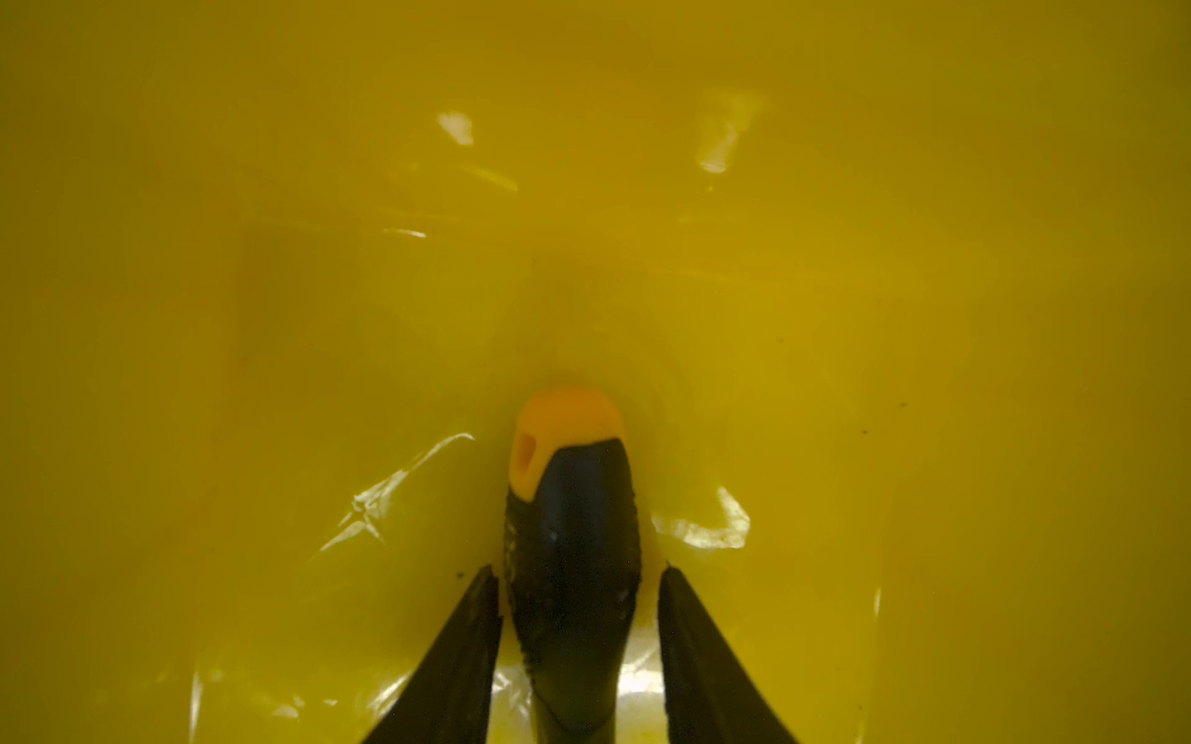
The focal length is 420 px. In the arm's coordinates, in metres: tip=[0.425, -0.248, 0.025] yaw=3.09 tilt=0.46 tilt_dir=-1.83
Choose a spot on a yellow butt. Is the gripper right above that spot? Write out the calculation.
Yellow butt: pixel (580, 418)
Where the gripper would land: (579, 601)
Gap right in the picture ≈ -0.001 m
Gap up in the picture ≈ 0.040 m
Picture right, in the arm's axes = (cos(yaw), sin(yaw)) = (cos(3.09), sin(3.09)) = (-0.999, 0.052)
Picture up, in the arm's axes = (-sin(yaw), cos(yaw)) = (-0.052, -0.999)
Move = gap right × picture right + gap up × picture up = -0.001 × (-0.999, 0.052) + 0.040 × (-0.052, -0.999) = (-0.001, -0.040) m
Goal = tip + move = (0.425, -0.248) + (-0.001, -0.040) = (0.424, -0.288) m
Length of the move = √((-0.001)² + (-0.040)²) = 0.040 m
Lined up (within 0.02 m)? 0.040 ≥ 0.02, so no
